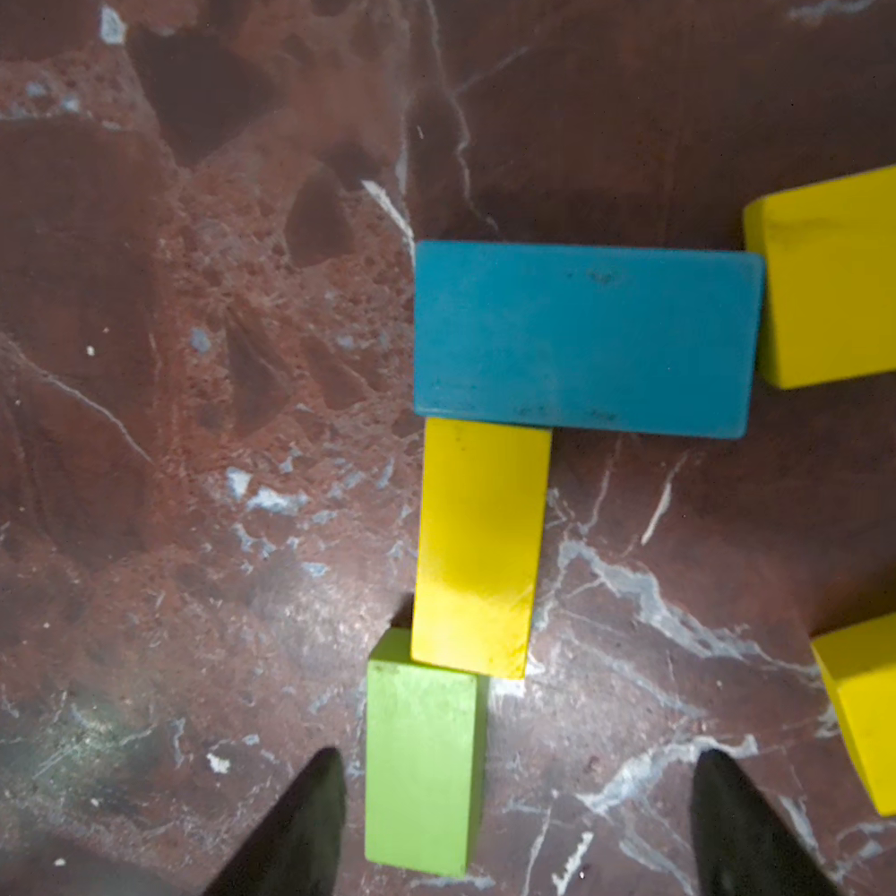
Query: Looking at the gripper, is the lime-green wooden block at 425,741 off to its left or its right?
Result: The lime-green wooden block at 425,741? left.
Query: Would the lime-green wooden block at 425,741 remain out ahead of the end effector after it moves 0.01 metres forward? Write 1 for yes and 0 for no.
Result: 1
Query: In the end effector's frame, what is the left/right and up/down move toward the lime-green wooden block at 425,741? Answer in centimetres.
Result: It's 2.1 centimetres left and 2.8 centimetres down in the gripper's frame.
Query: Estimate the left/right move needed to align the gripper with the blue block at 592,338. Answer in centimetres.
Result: 1.2 centimetres right or so.
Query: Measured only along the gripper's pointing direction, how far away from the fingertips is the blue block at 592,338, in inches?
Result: Close to 1.5 inches.
